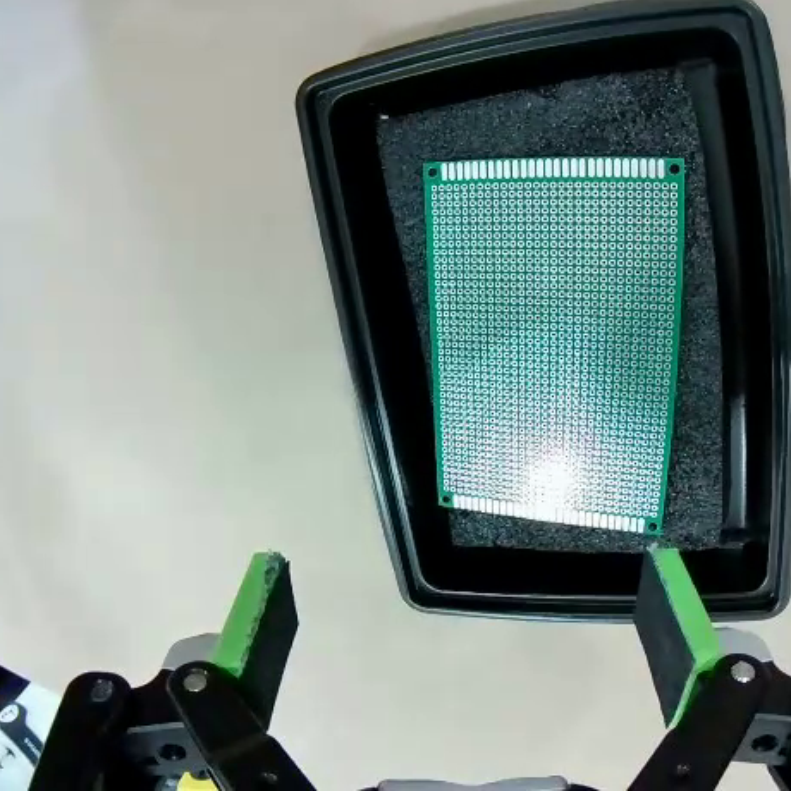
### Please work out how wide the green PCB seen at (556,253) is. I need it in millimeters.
Probably around 78 mm.

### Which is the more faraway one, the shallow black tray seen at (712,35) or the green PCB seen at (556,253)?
The green PCB is the farther one.

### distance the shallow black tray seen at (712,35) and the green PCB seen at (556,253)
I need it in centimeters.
Close to 8.1 cm.

